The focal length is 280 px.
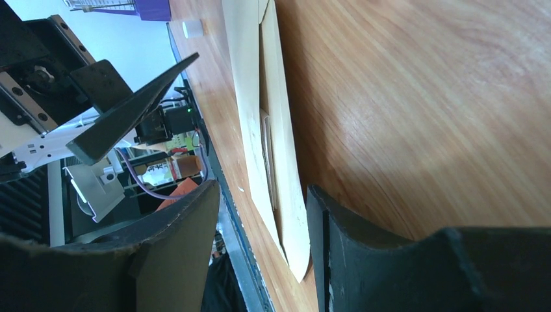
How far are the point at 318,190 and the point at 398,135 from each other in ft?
0.151

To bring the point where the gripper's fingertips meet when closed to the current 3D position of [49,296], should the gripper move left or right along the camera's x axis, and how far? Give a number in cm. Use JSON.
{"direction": "left", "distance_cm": 2.7}

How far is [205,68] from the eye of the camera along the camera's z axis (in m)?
0.407

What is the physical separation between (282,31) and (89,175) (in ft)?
3.420

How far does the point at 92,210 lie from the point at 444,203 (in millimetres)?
1003

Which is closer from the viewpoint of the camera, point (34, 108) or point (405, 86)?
point (405, 86)

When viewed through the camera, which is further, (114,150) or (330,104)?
(114,150)

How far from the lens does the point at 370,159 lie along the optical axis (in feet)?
0.364

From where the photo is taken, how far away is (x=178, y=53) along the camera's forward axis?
0.709m

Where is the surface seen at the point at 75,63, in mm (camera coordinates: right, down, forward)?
(-169, -78, 237)

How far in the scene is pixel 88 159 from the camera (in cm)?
19.4

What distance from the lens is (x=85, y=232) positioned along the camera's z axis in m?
3.778

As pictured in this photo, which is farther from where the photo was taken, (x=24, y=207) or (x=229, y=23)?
(x=24, y=207)

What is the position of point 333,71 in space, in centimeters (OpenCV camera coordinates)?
(2.6, -3.5, 11.7)

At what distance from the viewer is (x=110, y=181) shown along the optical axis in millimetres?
1040

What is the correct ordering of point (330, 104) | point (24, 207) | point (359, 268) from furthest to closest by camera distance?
point (24, 207), point (330, 104), point (359, 268)

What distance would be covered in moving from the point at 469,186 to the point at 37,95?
26.5 cm

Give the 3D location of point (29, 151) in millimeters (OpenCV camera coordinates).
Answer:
(-413, -5, 469)

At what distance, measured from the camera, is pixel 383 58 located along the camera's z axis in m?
0.090

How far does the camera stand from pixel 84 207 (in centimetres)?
85.7

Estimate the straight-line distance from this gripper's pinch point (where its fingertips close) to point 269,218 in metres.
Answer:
0.133

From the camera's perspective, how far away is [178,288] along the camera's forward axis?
0.084m

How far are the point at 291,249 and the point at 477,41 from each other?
211 millimetres

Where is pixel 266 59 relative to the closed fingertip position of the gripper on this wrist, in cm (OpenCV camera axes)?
(0.2, -7.5, 1.8)

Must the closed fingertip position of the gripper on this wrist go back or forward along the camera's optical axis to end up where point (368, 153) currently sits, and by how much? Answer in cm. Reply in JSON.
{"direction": "back", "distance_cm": 3.9}

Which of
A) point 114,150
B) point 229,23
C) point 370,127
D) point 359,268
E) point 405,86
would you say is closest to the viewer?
point 359,268
